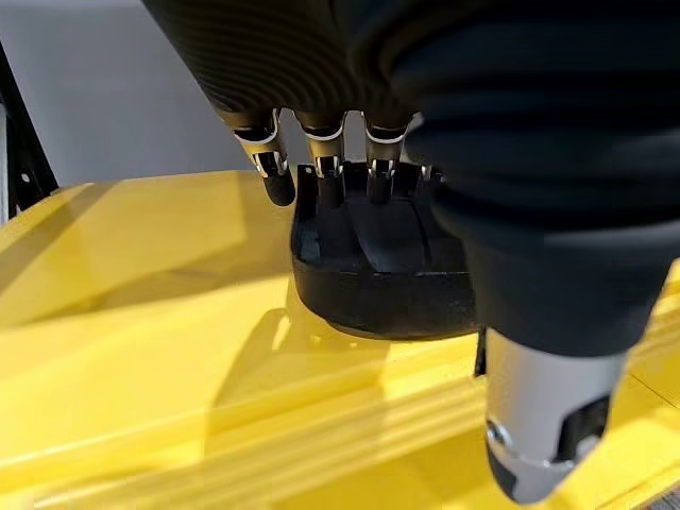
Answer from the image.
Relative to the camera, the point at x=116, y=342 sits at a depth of 6.5 inches.
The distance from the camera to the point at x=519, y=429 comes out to 2.8 inches.
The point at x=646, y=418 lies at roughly 21.0 inches from the camera.
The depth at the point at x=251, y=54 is 3.0 inches.
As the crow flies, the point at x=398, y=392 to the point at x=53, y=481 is 4.7 inches.
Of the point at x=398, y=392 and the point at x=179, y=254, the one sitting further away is the point at x=179, y=254.
